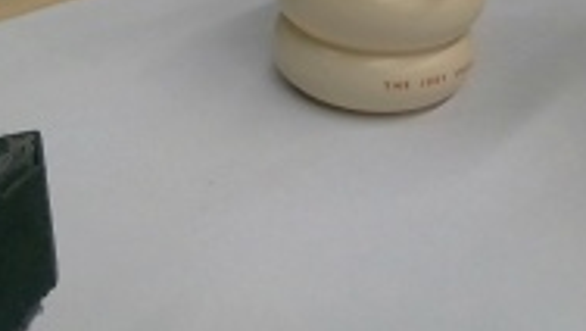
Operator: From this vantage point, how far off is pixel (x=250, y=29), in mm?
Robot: 395 millimetres.
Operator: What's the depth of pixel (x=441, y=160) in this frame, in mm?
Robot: 300 millimetres.
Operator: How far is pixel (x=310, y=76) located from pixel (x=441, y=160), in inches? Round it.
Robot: 3 inches.
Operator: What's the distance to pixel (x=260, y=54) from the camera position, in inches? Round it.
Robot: 15 inches.
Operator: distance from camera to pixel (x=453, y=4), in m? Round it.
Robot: 0.29 metres.
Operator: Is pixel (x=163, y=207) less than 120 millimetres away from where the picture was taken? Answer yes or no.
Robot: No.
